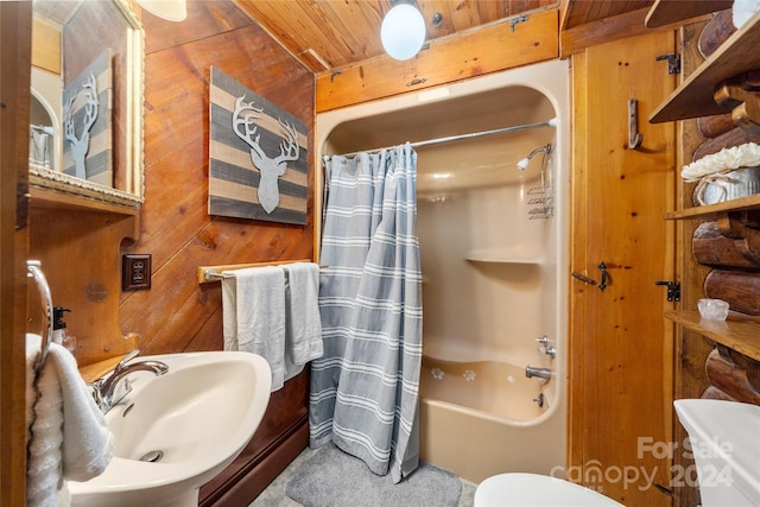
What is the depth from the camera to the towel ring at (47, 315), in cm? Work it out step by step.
Edge pixels: (33, 259), (40, 369)
Real size across the line of sight: about 13.2 cm
Size in pixels = sqrt((40 - 33)^2 + (369 - 259)^2) = 110 px
Focal length: about 270 px
Depth = focal length * real size / size in pixels = 270 * 13.2 / 110 = 32.4 cm
